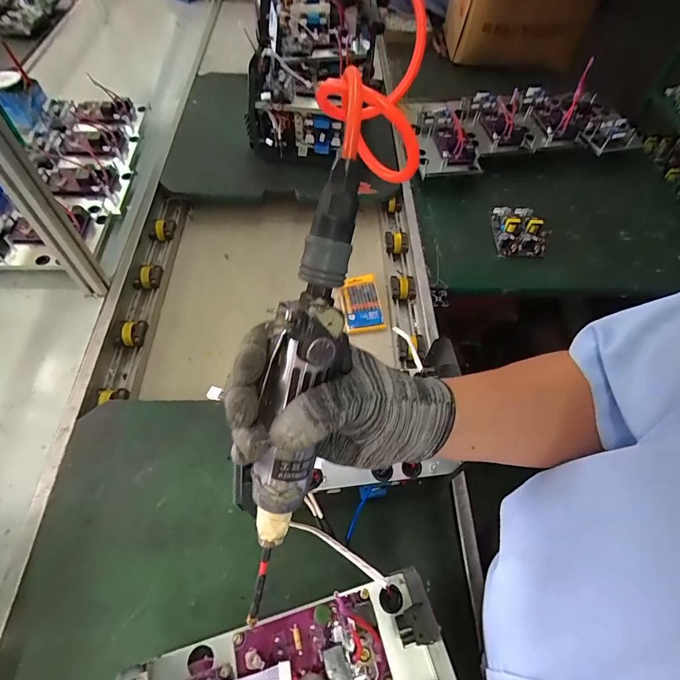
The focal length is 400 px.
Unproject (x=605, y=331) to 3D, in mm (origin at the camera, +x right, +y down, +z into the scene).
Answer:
(218, -7, 328)

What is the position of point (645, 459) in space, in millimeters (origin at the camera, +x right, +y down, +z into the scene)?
(177, 69, 232)

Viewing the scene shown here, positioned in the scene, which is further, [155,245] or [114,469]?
[155,245]

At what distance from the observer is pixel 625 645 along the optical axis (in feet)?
0.670

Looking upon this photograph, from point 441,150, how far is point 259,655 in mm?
1041

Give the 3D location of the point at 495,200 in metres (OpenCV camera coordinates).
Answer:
(0.392, -0.352, 1.013)

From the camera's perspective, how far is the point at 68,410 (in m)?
0.667

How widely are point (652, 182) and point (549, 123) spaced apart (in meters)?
0.382

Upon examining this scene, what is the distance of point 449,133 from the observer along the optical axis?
103.4cm

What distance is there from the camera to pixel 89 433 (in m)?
0.643

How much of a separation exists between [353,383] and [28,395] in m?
0.704

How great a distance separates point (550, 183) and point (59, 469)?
123.2cm

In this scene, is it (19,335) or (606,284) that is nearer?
(19,335)

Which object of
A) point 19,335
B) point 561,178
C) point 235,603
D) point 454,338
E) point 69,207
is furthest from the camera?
point 454,338

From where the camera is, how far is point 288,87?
941 millimetres

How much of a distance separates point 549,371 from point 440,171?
0.783 m

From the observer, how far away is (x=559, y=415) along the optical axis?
1.093 feet

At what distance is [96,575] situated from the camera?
54.2 cm

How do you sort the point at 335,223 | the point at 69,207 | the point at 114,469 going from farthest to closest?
the point at 69,207, the point at 114,469, the point at 335,223

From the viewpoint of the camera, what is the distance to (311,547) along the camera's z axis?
0.579 meters

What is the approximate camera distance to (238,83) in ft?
3.779

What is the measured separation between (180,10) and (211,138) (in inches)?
35.79

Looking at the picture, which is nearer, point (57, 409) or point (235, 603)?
point (235, 603)
